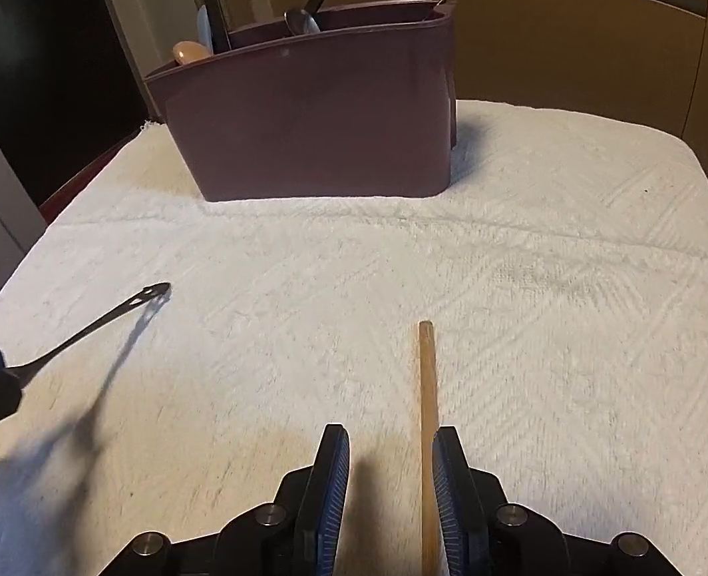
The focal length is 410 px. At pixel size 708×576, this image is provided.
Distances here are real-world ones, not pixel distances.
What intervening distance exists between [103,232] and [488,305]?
0.309 meters

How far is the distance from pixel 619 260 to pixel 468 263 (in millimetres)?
82

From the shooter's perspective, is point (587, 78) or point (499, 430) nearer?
point (499, 430)

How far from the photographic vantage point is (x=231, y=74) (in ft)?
0.656

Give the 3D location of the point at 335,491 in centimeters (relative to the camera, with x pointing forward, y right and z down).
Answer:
(9.5, -0.5, 5.1)

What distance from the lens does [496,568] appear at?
63mm

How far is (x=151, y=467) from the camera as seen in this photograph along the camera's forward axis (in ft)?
0.512

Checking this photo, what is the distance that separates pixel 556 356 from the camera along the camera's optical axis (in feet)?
0.505

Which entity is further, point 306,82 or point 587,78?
point 587,78

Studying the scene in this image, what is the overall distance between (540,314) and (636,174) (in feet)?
0.499

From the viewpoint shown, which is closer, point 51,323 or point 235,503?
point 235,503

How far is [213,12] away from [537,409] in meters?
0.325

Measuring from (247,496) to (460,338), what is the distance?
4.30 inches

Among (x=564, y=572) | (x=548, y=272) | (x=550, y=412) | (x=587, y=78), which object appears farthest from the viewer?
(x=587, y=78)

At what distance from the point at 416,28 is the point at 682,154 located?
24.1cm

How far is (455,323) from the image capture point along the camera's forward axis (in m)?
0.175

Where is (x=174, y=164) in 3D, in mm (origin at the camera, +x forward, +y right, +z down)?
(350, -171, -119)

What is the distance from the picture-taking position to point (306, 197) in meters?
0.262

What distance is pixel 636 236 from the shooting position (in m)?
0.188

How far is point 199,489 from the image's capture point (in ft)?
0.479

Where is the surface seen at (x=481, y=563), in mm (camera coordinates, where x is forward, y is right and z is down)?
(63, 24, 52)

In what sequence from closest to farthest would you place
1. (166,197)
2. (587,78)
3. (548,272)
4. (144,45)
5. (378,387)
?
1. (378,387)
2. (548,272)
3. (166,197)
4. (587,78)
5. (144,45)

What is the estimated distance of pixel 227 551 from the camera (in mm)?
65
